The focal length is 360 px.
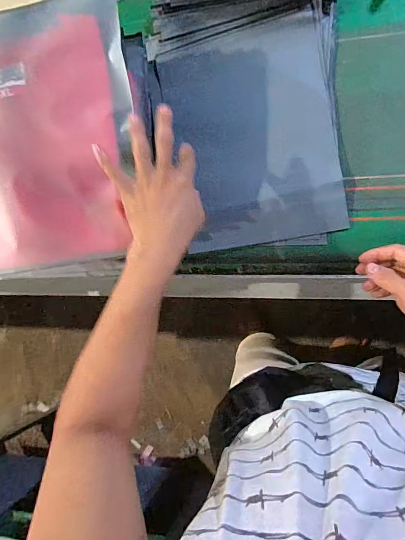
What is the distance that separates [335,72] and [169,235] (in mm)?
381

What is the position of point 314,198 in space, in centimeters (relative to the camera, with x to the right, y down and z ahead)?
(17.2, -10.8, 52.8)

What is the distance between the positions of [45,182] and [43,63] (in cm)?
14.3

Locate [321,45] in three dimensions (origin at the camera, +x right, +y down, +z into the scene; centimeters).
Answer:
(18.3, -33.9, 52.8)

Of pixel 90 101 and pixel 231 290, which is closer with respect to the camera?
pixel 90 101

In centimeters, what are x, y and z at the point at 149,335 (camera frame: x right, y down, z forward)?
(-5.9, 7.6, 41.9)

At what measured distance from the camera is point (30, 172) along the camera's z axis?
447 mm

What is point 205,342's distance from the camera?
145.2 centimetres

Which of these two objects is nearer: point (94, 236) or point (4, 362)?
point (94, 236)

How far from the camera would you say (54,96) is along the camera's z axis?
45.0 centimetres

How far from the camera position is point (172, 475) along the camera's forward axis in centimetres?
149.9

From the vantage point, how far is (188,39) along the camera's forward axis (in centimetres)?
58.1

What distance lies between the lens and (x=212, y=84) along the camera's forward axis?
0.58 metres

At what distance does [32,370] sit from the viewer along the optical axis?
1836 mm

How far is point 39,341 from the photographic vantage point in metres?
1.82

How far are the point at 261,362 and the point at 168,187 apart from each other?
51.9 cm

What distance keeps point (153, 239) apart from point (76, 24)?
0.928ft

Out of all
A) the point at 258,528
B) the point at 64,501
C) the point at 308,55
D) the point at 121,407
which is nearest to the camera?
the point at 258,528

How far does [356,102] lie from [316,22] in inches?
5.18

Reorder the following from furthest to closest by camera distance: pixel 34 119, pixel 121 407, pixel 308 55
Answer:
pixel 308 55 → pixel 34 119 → pixel 121 407

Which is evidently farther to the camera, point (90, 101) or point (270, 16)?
point (270, 16)

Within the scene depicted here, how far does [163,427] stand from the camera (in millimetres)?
1530

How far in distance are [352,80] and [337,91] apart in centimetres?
2.7
